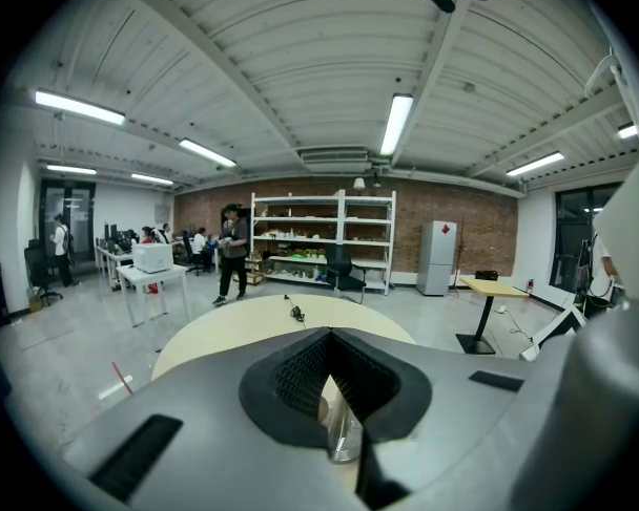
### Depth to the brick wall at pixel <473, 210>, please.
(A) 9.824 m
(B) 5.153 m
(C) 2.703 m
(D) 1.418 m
(C) 2.703 m

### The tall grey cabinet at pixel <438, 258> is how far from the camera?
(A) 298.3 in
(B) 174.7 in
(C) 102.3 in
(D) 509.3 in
(C) 102.3 in

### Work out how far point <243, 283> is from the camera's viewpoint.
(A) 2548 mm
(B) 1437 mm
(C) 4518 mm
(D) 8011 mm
(A) 2548 mm

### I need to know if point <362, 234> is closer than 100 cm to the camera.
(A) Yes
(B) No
(B) No

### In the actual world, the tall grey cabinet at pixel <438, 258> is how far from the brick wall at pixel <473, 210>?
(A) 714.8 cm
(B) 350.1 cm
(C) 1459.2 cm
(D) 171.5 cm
(D) 171.5 cm

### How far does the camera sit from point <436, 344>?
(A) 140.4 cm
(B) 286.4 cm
(A) 140.4 cm

